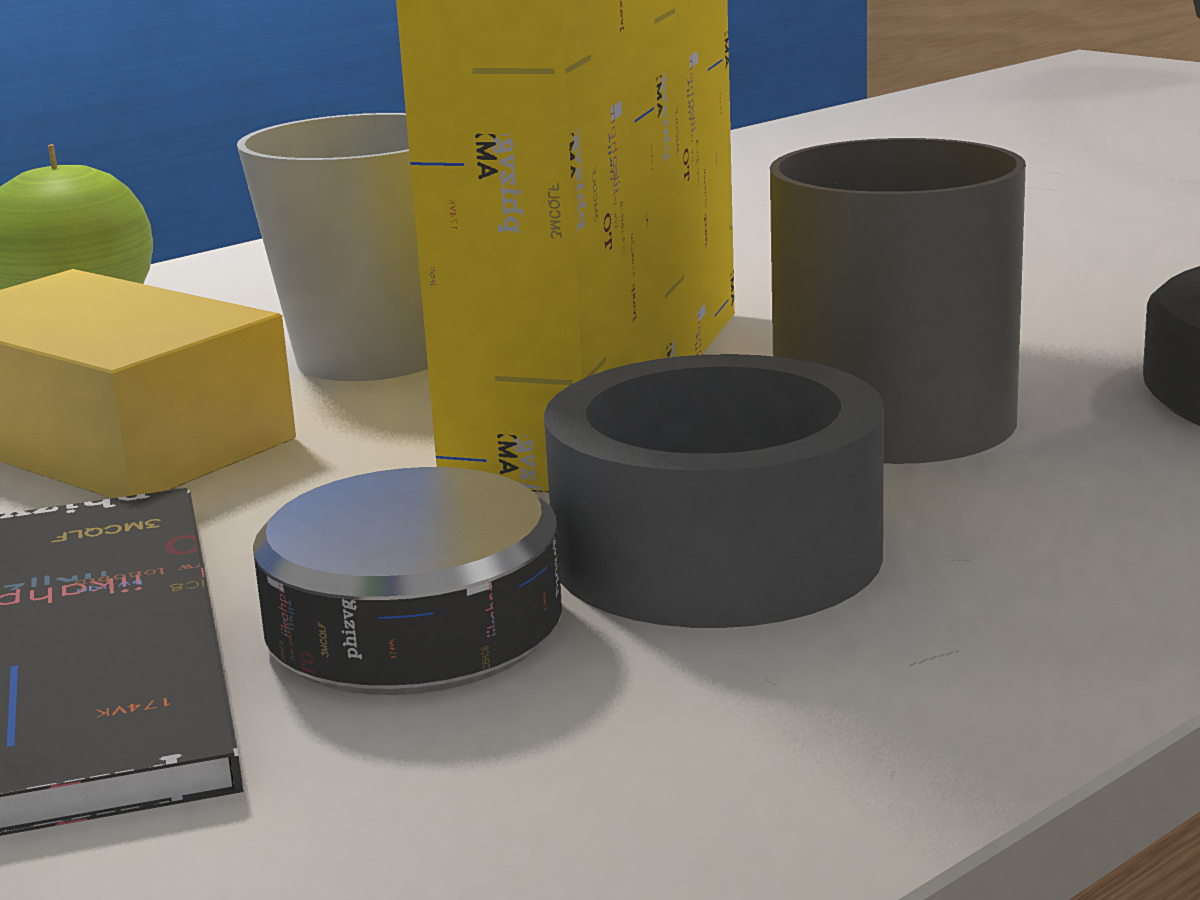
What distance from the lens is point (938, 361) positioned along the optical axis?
62.1 centimetres

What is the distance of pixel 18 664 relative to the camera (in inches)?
19.67

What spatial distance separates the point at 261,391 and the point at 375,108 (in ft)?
2.06

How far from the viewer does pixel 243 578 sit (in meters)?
0.57

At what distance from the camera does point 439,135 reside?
0.59 m

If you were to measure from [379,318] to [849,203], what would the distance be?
0.21 metres

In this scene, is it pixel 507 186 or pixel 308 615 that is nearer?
pixel 308 615

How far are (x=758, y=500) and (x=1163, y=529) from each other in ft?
0.47

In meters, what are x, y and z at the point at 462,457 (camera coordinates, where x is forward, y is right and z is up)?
(0.629, -0.047, -0.003)

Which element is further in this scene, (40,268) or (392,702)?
(40,268)

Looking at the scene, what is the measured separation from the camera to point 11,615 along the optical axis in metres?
0.53

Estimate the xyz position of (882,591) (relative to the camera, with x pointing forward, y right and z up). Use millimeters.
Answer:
(541, 82, -41)

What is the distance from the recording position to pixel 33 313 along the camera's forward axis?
683mm

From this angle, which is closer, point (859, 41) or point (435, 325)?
point (435, 325)

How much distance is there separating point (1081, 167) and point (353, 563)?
0.66 m

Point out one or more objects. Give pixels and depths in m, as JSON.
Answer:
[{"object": "cup", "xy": [341, 242], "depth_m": 0.715}, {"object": "box", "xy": [136, 383], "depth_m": 0.623}]

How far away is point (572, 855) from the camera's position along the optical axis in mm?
422

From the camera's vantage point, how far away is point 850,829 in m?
0.43
